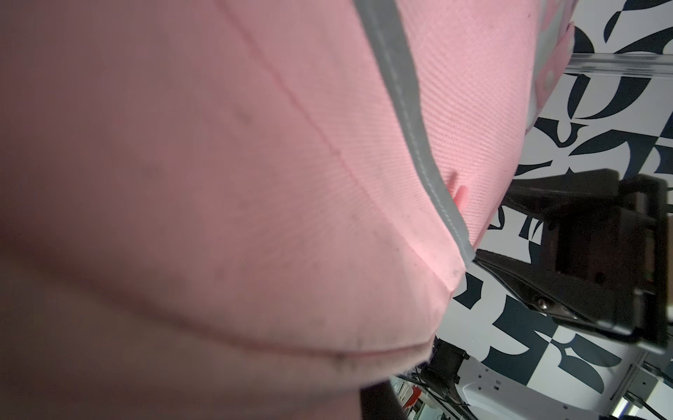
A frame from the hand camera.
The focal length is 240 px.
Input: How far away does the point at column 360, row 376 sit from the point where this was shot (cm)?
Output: 6.3cm
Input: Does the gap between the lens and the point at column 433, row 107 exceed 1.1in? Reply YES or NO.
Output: YES
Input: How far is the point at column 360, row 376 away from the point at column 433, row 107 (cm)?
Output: 7.1cm
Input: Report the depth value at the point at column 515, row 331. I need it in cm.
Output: 68.1cm
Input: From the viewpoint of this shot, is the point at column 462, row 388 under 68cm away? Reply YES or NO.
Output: YES
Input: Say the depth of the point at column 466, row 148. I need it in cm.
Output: 8.8cm
